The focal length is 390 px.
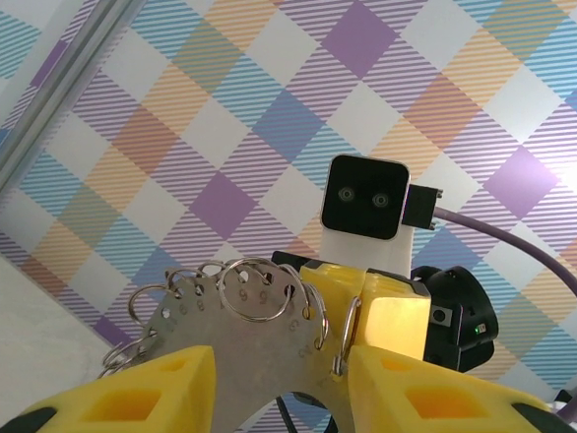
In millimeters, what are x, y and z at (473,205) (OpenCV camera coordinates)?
(307, -19, 649)

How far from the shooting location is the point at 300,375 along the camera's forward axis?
0.116m

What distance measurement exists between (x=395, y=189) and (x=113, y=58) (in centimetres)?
62.3

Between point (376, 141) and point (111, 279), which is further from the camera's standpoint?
point (111, 279)

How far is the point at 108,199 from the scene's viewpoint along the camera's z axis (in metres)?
0.682

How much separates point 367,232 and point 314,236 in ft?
1.540

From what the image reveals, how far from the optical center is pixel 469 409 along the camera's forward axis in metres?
0.067

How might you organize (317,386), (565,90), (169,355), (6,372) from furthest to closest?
1. (565,90)
2. (6,372)
3. (317,386)
4. (169,355)

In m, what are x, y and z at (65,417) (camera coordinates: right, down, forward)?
(-0.036, 0.032, 0.060)

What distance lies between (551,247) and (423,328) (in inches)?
25.69

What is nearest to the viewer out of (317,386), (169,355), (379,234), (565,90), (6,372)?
(169,355)

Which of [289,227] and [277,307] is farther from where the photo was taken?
[289,227]

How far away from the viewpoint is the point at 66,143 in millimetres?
671

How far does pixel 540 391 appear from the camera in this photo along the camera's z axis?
0.691m

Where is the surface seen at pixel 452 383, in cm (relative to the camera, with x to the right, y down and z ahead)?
(3.0, 3.1, 7.1)

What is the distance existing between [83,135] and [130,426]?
28.25 inches

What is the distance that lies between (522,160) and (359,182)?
0.555 m

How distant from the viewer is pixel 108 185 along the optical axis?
0.679 m

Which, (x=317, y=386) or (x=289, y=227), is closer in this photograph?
(x=317, y=386)

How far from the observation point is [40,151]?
2.211ft

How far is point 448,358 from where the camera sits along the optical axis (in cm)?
18.4

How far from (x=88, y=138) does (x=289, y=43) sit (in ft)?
1.261

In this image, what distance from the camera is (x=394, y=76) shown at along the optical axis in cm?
62.6
